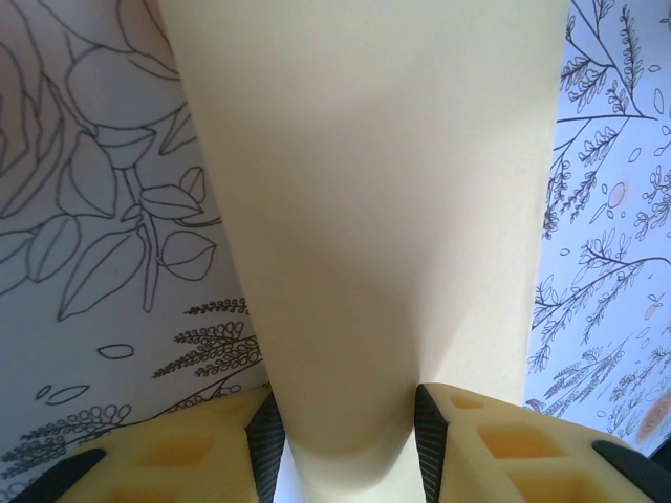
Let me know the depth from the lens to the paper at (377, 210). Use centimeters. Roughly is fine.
approx. 8 centimeters
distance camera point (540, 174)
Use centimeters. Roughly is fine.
approx. 11 centimeters
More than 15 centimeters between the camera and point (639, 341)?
yes
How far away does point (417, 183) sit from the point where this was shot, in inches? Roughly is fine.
approx. 3 inches
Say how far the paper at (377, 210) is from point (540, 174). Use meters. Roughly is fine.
approx. 0.06 meters
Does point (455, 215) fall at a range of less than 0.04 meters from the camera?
no
